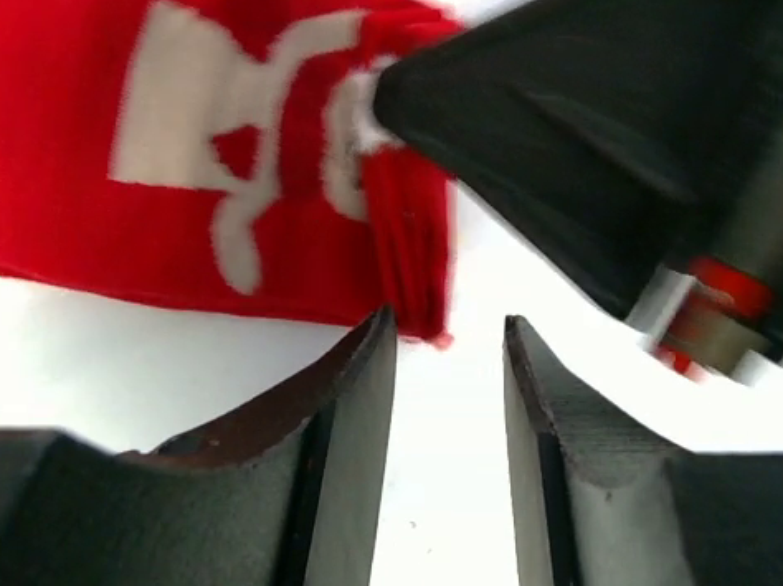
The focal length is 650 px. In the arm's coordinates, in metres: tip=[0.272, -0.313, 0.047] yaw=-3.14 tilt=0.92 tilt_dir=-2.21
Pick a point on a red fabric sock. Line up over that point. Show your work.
Red fabric sock: pixel (159, 55)
Going straight down, the gripper lands at: (407, 309)
Offset right in the image ~ -0.053 m
Offset up in the image ~ 0.058 m
Image right, in the arm's axes = (cos(yaw), sin(yaw)) = (cos(-3.14), sin(-3.14)) = (-1.000, -0.002)
Image up, in the arm's axes = (-sin(yaw), cos(yaw)) = (0.002, -1.000)
Move = offset right * image right + offset up * image up = -0.053 * (-1.000, -0.002) + 0.058 * (0.002, -1.000) = (0.053, -0.058) m
Goal = tip + move = (0.272, -0.313) + (0.053, -0.058) = (0.325, -0.371) m
Length of the move = sqrt(0.053**2 + (-0.058)**2) = 0.079 m
Lined up to begin with (within 0.02 m)? 0.079 >= 0.02, so no
